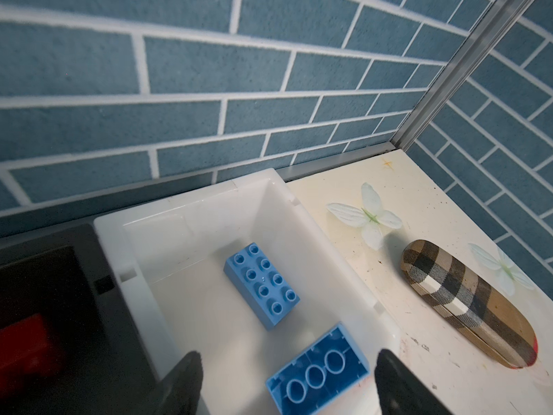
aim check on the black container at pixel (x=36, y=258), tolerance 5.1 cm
No.
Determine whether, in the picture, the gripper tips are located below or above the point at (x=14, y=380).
Above.
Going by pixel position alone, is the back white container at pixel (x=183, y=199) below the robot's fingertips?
No.
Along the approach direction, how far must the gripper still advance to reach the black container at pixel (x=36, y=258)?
2.3 cm.
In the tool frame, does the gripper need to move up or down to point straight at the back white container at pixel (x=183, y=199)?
Up.
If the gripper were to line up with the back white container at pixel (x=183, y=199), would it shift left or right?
Left.
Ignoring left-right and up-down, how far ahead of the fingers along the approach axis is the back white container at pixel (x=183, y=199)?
7.2 cm.
